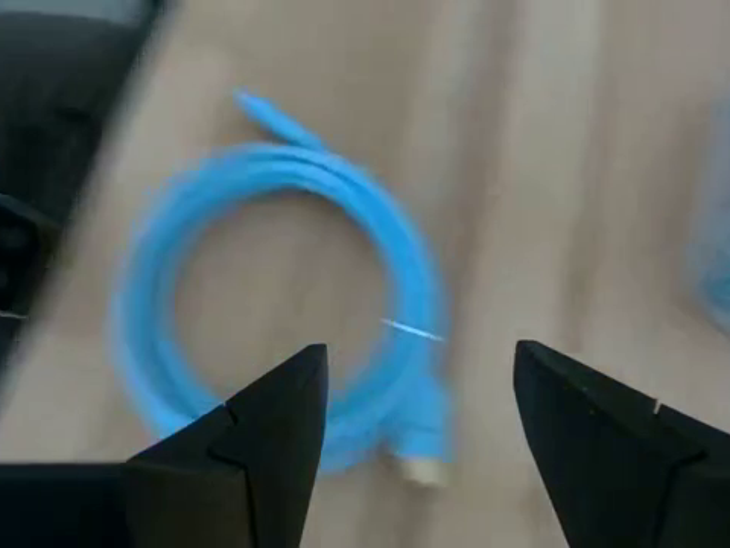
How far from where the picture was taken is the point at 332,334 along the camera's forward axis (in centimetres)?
20.0

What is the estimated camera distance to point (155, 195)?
0.225 meters

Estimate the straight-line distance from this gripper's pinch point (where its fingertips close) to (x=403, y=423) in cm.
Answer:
7.7

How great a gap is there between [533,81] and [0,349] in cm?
26.3

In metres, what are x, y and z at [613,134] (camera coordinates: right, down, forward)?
(0.110, -0.061, 0.215)

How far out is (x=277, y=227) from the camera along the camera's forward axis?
0.215 meters

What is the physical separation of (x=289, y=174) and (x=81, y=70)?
135mm

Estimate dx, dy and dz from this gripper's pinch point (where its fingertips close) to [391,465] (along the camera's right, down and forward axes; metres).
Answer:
(-0.002, 0.053, 0.076)

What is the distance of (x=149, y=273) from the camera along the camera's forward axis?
7.87 inches

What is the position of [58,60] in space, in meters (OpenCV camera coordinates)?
(-0.154, -0.108, 0.249)

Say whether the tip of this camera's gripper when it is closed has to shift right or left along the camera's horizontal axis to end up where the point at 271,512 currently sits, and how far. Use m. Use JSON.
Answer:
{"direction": "left", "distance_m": 0.025}

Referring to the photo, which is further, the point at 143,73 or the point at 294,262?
the point at 143,73

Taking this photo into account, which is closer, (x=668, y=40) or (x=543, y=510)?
(x=543, y=510)

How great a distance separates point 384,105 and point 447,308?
99 millimetres

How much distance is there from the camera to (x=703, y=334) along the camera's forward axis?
188 mm

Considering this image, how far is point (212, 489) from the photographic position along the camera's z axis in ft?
0.161

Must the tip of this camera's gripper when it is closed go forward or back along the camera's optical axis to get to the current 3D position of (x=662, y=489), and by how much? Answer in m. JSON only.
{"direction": "back", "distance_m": 0.050}

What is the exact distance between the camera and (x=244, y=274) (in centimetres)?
21.0

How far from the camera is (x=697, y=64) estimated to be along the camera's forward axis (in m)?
0.221

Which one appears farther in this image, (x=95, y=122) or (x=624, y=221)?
(x=95, y=122)

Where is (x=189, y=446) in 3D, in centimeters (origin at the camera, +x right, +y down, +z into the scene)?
(-2.2, 2.2, 6.2)

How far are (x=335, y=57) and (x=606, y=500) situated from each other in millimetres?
223

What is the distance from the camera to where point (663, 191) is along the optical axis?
206 millimetres

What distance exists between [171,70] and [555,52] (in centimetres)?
18.6

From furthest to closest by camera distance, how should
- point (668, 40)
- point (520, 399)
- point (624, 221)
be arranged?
point (668, 40) → point (624, 221) → point (520, 399)

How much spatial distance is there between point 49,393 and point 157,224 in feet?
0.274

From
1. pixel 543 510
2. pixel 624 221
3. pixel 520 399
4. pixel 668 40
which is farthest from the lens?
pixel 668 40
